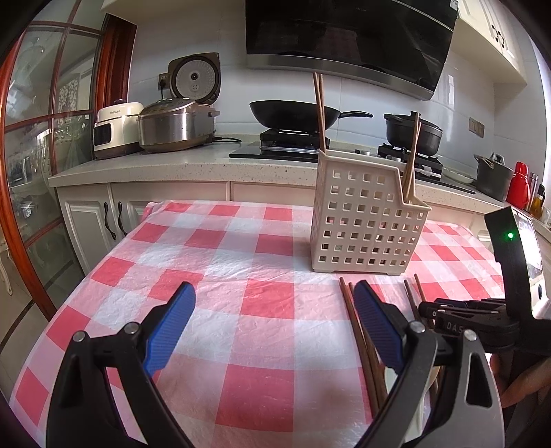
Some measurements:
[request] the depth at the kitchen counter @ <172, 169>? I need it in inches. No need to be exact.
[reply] 17 inches
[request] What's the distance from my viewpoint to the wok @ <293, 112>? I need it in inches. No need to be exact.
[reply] 22 inches
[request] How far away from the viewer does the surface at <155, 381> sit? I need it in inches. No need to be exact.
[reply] 5 inches
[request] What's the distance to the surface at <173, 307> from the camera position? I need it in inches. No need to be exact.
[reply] 3 inches
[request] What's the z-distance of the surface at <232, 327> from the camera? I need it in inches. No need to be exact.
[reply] 7 inches
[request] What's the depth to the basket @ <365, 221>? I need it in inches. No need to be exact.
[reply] 9 inches
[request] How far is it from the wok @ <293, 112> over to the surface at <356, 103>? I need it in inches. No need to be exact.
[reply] 21 inches
